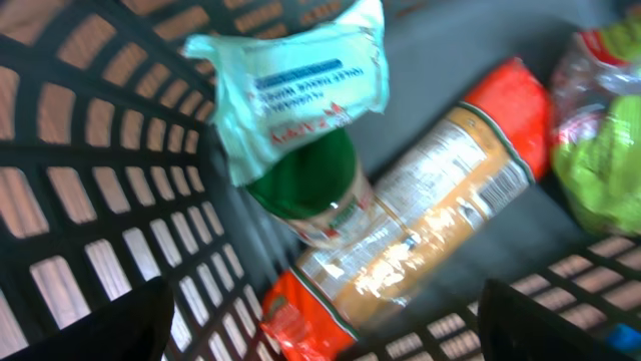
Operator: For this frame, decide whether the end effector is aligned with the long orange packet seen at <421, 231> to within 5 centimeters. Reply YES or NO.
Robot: NO
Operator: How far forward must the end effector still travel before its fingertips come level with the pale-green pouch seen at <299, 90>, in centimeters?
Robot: It's 10.2 centimeters.
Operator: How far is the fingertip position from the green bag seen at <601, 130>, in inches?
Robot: roughly 9.2 inches
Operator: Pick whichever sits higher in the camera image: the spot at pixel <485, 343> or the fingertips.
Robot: In the camera image, the fingertips appear higher than the spot at pixel <485, 343>.
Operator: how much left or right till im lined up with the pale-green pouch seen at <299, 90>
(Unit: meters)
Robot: 0.011 meters left, approximately.
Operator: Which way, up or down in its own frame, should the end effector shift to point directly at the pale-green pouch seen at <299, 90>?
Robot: In the gripper frame, pointing straight at the pale-green pouch seen at <299, 90> requires the gripper to move up.
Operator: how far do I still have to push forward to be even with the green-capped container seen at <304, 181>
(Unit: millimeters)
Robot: The green-capped container seen at <304, 181> is 87 millimeters ahead.
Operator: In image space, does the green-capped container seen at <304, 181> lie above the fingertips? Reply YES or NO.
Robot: YES.
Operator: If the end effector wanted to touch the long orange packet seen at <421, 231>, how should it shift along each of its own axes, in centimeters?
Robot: The fingertips will meet the long orange packet seen at <421, 231> after a gripper-frame move of 7.4 centimeters right, 6.7 centimeters down and 12.9 centimeters forward.
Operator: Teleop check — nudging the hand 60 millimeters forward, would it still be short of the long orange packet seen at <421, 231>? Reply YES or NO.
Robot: YES
